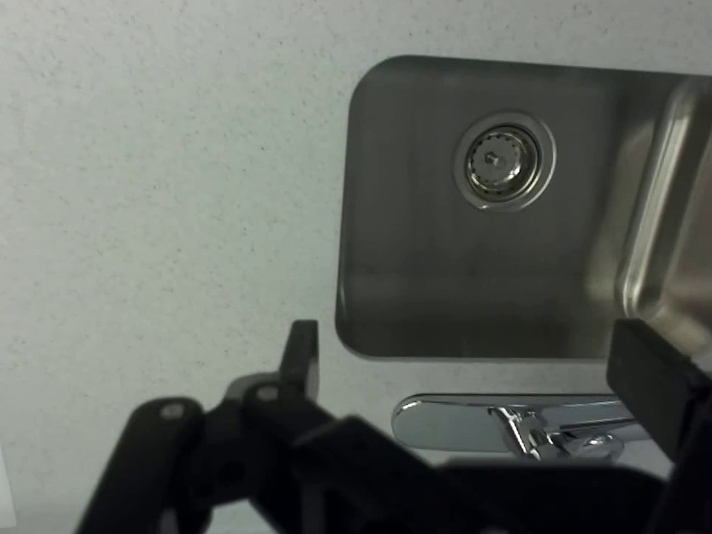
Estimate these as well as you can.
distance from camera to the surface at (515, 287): 66.4 cm
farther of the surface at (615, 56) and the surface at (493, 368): the surface at (493, 368)
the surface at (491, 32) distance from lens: 41.0 cm
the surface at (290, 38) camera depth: 40.0 cm
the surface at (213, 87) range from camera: 40.7 cm
